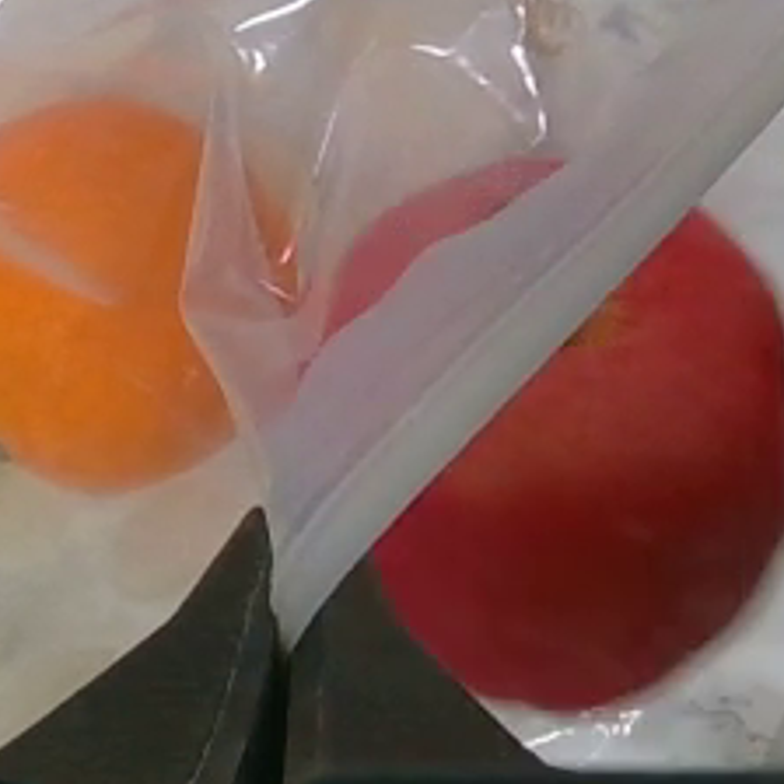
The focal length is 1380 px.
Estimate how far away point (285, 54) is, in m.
0.307
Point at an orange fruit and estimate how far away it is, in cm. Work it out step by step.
Position in the image: (92, 383)
Edge pixels: (37, 112), (74, 485)
Span in the image = √((74 − 37)² + (485 − 112)²) = 375 px
Physical span ≈ 7.0 cm
Depth = focal length × physical span / span in the image = 1380 × 7.0 / 375 = 25.8 cm
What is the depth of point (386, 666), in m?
0.097
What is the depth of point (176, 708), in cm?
8.9
